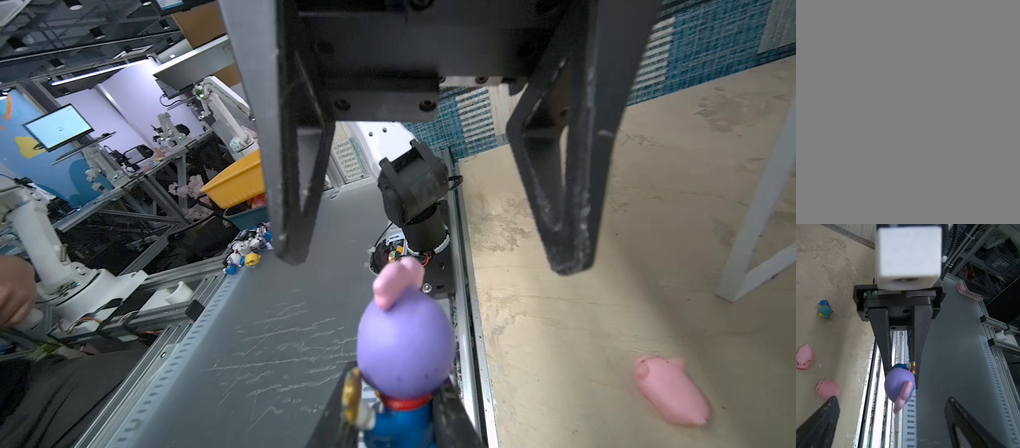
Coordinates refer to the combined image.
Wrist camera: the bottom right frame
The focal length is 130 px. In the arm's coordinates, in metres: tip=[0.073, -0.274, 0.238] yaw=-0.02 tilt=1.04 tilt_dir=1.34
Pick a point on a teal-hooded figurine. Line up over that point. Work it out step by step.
Teal-hooded figurine: pixel (824, 310)
Where the gripper would land: (892, 404)
Error right in the picture ≈ -0.117 m
Error up in the picture ≈ 0.212 m
Picture right, in the arm's axes = (cos(yaw), sin(yaw)) = (cos(-0.02), sin(-0.02)) = (1.000, -0.020)
Picture up, in the arm's axes = (-sin(yaw), cos(yaw)) = (0.020, 1.000)
Move = error right × picture right + error up × picture up = -0.117 × (1.000, -0.020) + 0.212 × (0.020, 1.000) = (-0.113, 0.214) m
Target = tip + move = (0.073, -0.274) + (-0.113, 0.214) = (-0.040, -0.060) m
Length of the move = √((-0.113)² + 0.214²) = 0.242 m
Lined up already (within 0.02 m)? 0.242 ≥ 0.02, so no
